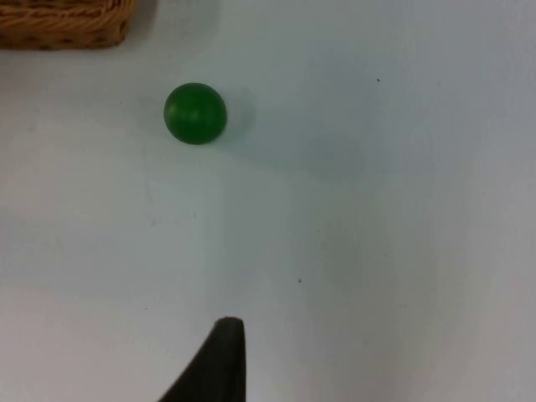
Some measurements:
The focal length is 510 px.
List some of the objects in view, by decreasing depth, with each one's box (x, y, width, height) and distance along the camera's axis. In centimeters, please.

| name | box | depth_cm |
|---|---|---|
| green ball | [164, 83, 63, 62] | 35.6 |
| brown wicker basket | [0, 0, 136, 49] | 34.5 |

